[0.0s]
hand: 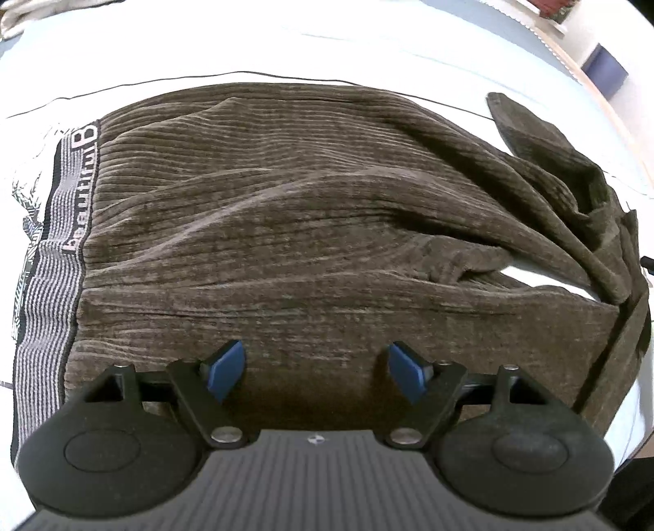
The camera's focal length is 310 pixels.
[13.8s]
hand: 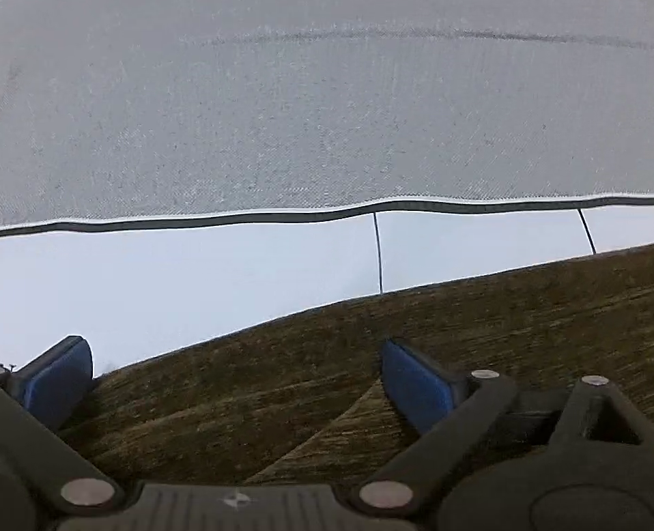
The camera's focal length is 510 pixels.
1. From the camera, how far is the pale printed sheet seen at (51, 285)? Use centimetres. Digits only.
19.2
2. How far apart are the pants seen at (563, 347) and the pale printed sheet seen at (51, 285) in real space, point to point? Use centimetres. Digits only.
20.3
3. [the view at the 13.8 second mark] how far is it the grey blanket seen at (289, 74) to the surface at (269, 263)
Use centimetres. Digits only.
11.8
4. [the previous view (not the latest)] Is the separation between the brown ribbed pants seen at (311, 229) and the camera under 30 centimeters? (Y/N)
Y
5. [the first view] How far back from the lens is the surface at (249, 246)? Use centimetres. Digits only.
17.2
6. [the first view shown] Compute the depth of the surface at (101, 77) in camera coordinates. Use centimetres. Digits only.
25.3
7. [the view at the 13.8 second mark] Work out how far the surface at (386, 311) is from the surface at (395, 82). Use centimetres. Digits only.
14.1
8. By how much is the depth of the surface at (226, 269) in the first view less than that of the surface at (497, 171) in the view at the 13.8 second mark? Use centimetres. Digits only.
5.5
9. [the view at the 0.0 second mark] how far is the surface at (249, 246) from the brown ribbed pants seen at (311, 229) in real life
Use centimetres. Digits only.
3.7
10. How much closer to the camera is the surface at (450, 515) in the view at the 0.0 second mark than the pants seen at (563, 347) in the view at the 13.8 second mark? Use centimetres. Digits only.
13.1
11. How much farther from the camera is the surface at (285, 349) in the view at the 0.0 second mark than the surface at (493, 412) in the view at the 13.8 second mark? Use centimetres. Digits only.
7.1
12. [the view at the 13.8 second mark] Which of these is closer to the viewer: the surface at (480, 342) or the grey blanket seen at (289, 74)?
surface at (480, 342)
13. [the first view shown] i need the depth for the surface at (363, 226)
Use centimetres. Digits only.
18.7
